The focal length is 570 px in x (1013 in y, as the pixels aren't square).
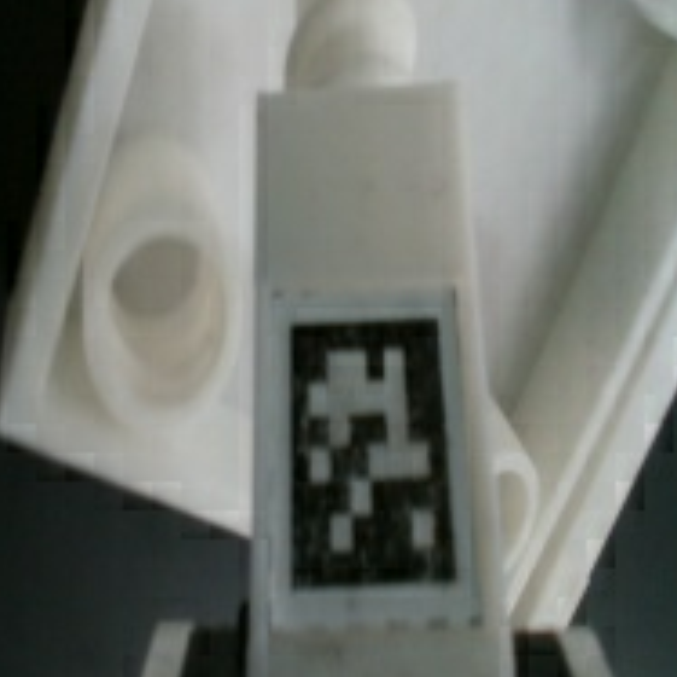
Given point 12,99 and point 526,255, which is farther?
point 526,255

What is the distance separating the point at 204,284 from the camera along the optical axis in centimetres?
16.1

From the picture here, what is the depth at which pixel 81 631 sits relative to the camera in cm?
18.0

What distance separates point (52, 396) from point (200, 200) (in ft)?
0.15

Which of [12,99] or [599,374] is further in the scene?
[599,374]

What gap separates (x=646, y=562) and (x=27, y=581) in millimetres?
284

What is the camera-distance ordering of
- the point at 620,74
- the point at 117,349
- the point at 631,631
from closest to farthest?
the point at 117,349 → the point at 620,74 → the point at 631,631

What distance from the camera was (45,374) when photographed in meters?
0.14

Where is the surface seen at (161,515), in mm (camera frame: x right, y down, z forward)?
(-56, 32, 180)

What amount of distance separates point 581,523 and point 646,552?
4.07 inches

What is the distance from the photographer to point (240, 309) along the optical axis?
15.7 centimetres

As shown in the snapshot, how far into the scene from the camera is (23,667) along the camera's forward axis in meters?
0.18

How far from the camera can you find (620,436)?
8.28 inches

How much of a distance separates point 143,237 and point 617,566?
0.826ft

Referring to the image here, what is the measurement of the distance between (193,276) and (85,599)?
0.07 meters

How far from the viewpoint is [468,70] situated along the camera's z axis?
0.18 metres

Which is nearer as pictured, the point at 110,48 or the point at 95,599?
the point at 110,48

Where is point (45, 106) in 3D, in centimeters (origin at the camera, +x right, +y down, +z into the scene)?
(-6.9, -3.1, 13.6)

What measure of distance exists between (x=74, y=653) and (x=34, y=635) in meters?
0.01

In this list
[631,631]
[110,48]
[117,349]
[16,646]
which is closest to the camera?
[110,48]

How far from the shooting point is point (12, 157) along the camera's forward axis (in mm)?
136

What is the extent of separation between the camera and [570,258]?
21.2 centimetres

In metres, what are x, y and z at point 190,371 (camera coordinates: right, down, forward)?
(-0.041, 0.005, 0.158)
